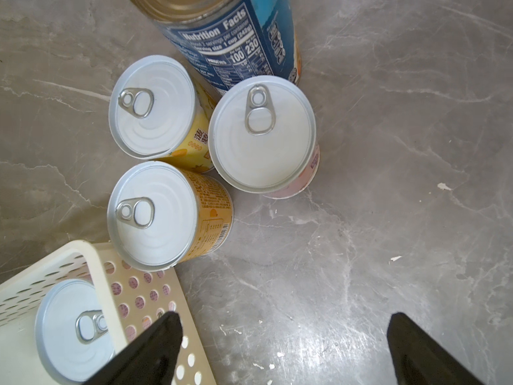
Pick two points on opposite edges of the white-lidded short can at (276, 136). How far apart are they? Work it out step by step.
Physical size ≈ 7.5 cm
Opposite edges: (210, 145), (316, 131)
Size in pixels = √((316 - 210)² + (145 - 131)²) = 107 px
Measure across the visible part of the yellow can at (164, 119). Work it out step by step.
Physical size ≈ 7.0 cm
Opposite edges: (155, 158), (178, 62)
Size in pixels = √((178 - 155)² + (158 - 62)²) = 99 px
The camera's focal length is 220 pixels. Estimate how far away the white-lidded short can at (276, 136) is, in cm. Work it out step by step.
Distance = focal length × physical size / size in pixels = 220 × 7.5 / 107 = 15.4 cm
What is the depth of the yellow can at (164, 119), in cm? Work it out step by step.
Distance = focal length × physical size / size in pixels = 220 × 7.0 / 99 = 15.6 cm
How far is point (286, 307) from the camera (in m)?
0.20
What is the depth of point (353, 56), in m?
0.21
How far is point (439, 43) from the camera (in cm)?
19.2
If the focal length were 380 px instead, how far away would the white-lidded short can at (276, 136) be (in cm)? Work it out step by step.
Distance = focal length × physical size / size in pixels = 380 × 7.5 / 107 = 26.6 cm
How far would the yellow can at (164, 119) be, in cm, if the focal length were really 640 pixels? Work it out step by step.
Distance = focal length × physical size / size in pixels = 640 × 7.0 / 99 = 45.3 cm
